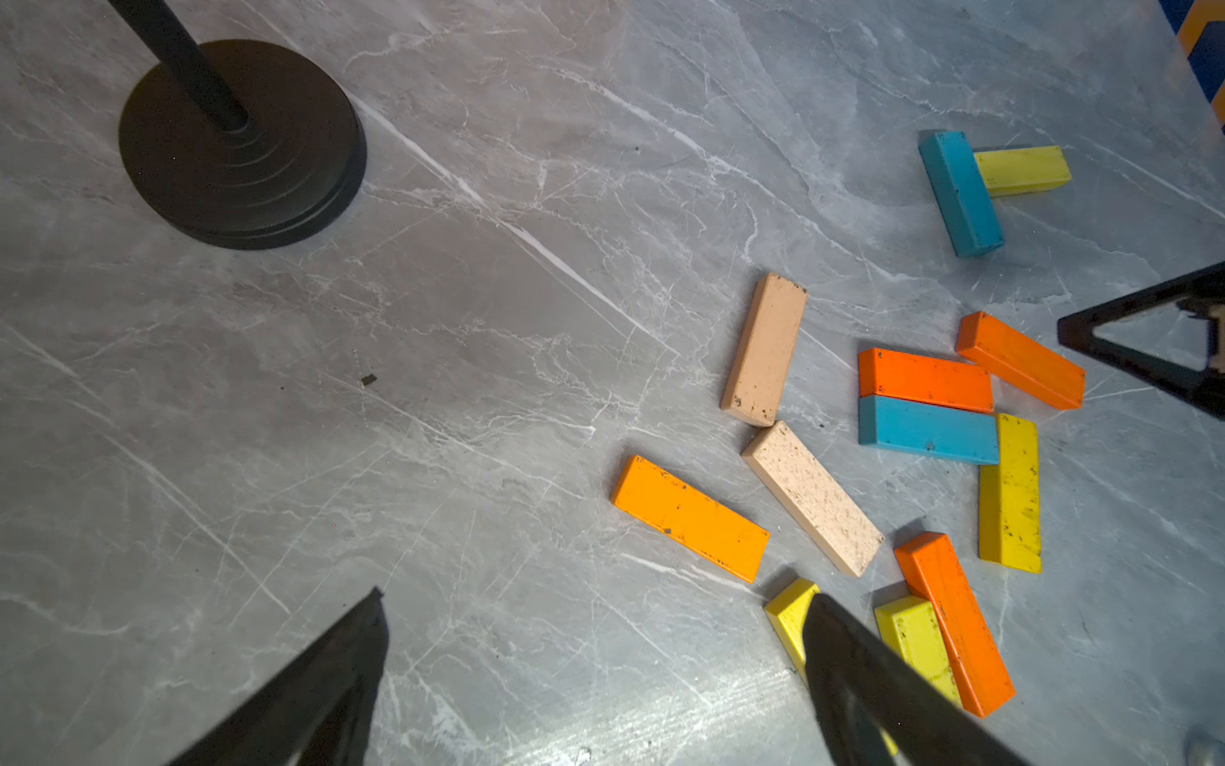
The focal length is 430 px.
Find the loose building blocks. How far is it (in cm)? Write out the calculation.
Location: (811, 496)
Opposite edges: (758, 434), (869, 562)
Span in pixels = √((869 − 758)² + (562 − 434)²) = 169 px
True span ≈ 9.2 cm
Depth = focal length × true span / span in pixels = 430 × 9.2 / 169 = 23.4 cm
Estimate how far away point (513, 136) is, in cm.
27.4
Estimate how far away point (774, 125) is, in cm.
31.5
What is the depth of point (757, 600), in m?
0.24
